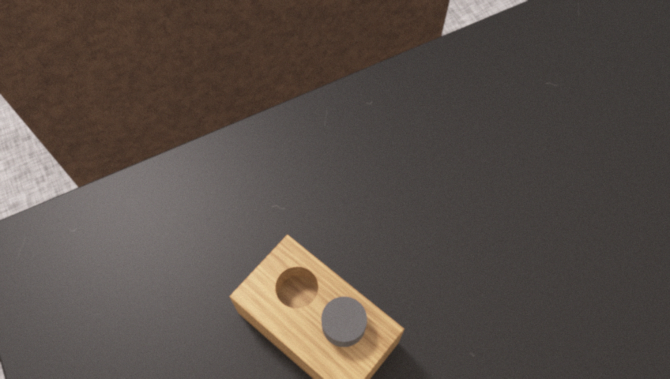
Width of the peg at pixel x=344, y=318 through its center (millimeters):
28 millimetres
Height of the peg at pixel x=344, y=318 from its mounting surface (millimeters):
16 millimetres
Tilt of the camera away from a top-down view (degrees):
25°
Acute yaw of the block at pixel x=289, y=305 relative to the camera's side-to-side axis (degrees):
40°
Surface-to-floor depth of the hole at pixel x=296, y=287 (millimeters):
20 millimetres
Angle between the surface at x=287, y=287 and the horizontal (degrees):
1°
